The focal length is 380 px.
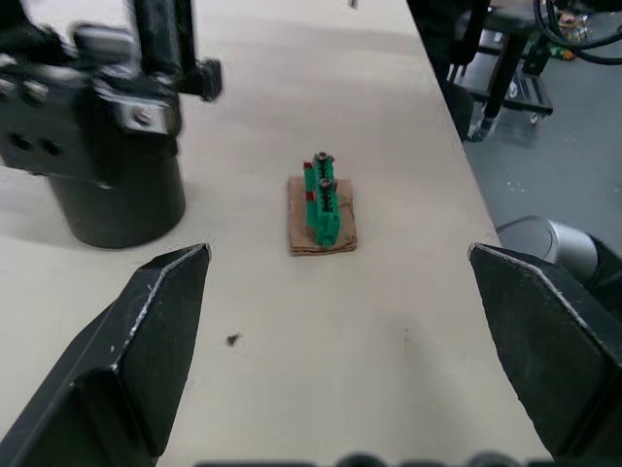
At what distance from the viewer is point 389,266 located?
15.1 cm

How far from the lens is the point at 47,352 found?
11.3 centimetres

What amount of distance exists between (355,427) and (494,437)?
38mm

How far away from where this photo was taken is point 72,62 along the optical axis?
130 mm

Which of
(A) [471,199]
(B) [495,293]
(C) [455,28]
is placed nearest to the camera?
(B) [495,293]

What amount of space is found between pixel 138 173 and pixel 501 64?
948 millimetres

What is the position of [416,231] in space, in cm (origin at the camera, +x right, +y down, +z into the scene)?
(4.6, 0.0, 16.8)

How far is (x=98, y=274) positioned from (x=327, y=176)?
97mm

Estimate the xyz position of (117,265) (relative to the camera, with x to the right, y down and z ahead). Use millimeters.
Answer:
(-72, 12, 142)

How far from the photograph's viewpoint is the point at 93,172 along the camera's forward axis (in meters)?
0.114

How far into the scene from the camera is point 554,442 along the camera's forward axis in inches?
2.68

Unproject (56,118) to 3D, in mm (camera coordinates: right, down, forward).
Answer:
(-69, -31, 103)

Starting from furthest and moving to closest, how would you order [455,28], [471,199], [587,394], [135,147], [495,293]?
[455,28] > [471,199] > [135,147] > [495,293] > [587,394]

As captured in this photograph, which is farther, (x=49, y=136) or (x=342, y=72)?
(x=342, y=72)

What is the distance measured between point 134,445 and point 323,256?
0.098 meters

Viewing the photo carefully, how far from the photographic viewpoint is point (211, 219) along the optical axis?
0.540ft

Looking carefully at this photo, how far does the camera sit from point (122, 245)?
0.148m

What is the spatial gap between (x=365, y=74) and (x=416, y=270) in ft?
0.683

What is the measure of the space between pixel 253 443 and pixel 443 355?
64mm

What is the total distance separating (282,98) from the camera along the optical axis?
0.850ft

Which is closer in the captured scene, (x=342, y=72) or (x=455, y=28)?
(x=342, y=72)

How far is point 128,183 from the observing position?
0.132 metres

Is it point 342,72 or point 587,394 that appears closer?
point 587,394
